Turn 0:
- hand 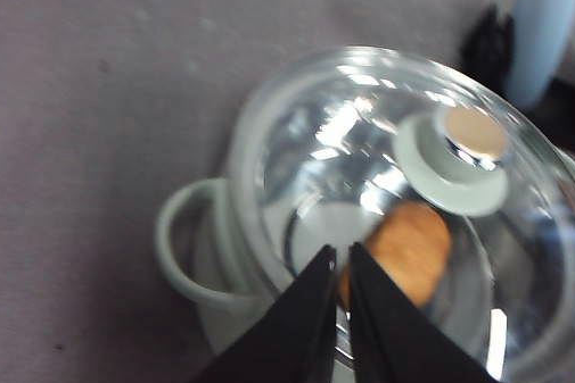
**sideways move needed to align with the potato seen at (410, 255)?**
About 0.041 m right.

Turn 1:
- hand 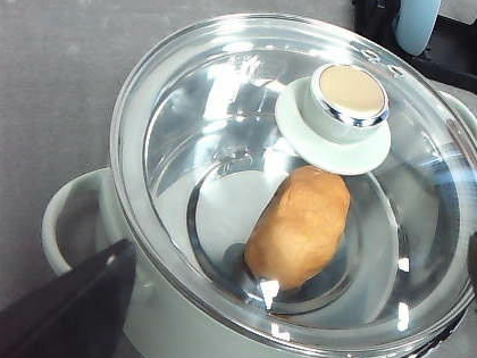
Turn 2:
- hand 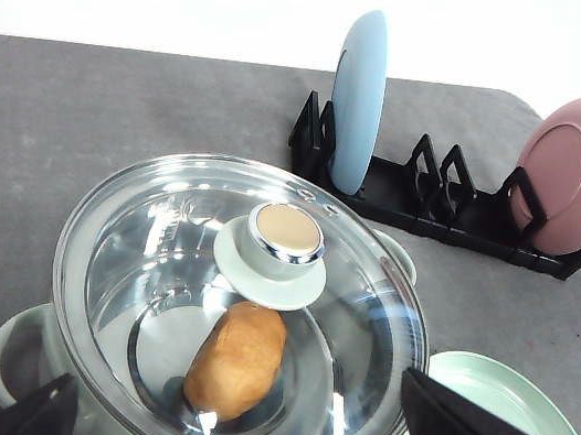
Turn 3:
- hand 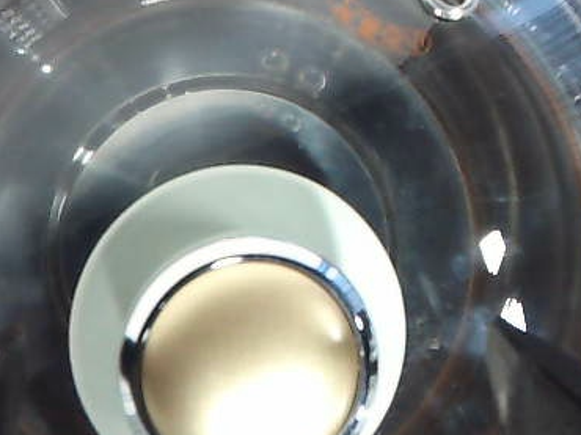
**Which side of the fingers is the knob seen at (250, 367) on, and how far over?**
It's 0.003 m left.

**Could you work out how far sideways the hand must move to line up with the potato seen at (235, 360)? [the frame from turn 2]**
0.005 m left, roughly.

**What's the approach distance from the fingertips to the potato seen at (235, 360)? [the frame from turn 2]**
Something like 0.178 m.

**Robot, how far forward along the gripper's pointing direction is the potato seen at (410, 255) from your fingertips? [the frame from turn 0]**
0.173 m.

